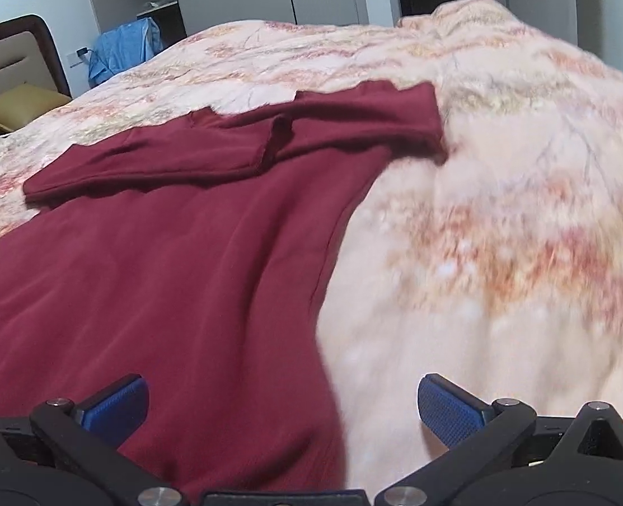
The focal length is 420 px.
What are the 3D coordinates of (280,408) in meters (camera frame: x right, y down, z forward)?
(-0.012, 0.062, 0.159)

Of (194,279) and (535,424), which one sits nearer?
(535,424)

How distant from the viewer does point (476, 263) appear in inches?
8.93

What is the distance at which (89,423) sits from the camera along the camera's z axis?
8.5cm

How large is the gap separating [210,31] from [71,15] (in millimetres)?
1428

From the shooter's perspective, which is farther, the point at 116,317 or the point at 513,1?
the point at 513,1

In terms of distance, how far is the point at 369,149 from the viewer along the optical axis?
14.20 inches

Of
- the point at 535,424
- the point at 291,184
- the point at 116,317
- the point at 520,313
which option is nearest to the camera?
the point at 535,424

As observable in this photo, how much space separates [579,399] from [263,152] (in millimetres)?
318

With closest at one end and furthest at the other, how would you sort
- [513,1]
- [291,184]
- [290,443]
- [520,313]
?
[290,443], [520,313], [291,184], [513,1]

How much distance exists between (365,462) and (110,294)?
7.69 inches

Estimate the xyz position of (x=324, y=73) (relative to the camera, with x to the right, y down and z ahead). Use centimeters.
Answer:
(2.9, -33.9, 73.9)

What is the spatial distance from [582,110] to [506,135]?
0.13m

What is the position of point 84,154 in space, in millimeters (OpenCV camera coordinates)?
(-316, -144, 516)

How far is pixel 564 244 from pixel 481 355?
10.8 cm

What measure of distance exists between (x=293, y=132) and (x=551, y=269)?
0.931ft

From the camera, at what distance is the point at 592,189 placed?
26.6 cm

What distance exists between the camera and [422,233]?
0.26 m

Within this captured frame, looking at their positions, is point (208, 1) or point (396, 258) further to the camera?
point (208, 1)

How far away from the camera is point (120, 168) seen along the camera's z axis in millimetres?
442

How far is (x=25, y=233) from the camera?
1.161 feet

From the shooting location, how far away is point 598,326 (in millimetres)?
178

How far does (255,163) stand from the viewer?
0.37m
